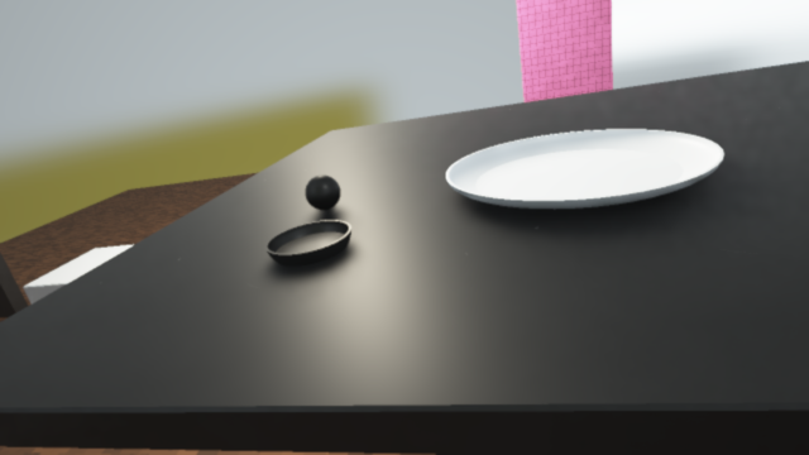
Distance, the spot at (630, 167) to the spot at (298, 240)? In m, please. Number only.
0.341

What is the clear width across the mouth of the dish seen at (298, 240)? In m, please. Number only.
0.073

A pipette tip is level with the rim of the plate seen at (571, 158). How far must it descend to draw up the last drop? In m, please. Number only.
0.017

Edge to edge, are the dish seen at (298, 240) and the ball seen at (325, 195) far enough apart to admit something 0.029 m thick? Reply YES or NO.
YES

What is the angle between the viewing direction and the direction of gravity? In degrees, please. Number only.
70

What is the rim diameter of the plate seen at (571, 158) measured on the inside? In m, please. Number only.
0.257

